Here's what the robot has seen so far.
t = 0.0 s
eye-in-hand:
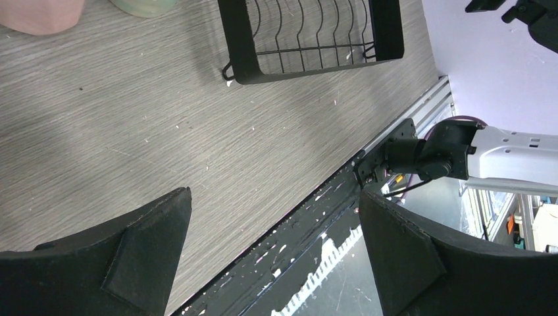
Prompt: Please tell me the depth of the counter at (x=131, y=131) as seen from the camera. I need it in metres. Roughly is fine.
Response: 0.28

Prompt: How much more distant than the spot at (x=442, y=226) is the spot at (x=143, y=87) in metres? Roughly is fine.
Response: 0.19

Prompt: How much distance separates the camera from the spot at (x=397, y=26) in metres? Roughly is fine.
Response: 0.43

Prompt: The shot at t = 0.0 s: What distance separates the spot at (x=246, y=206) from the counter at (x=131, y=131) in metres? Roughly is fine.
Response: 0.16

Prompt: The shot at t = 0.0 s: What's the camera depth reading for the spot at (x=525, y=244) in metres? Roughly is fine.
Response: 1.14

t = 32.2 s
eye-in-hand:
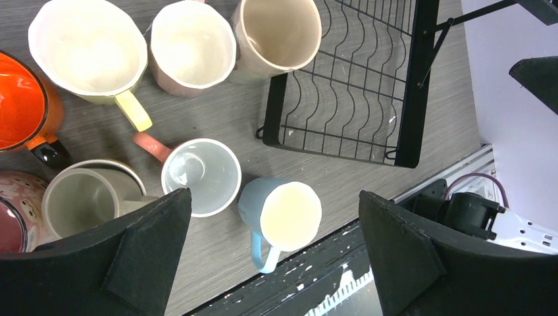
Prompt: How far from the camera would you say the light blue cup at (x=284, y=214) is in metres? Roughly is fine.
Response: 0.33

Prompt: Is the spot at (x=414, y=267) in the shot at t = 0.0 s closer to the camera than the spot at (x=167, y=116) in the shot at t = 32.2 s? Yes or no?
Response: Yes

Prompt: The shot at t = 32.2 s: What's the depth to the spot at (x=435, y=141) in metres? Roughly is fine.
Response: 0.62

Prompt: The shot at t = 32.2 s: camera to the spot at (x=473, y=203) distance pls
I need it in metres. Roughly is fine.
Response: 0.48

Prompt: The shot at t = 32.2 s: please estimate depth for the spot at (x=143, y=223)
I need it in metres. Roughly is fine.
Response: 0.10

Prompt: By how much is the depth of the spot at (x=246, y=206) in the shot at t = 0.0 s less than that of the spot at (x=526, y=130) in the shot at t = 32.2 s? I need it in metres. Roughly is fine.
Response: 0.29

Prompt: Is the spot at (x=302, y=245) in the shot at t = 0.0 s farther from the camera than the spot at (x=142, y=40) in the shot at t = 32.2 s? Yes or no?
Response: Yes

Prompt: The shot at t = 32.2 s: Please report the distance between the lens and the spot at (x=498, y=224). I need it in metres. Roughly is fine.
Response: 0.45

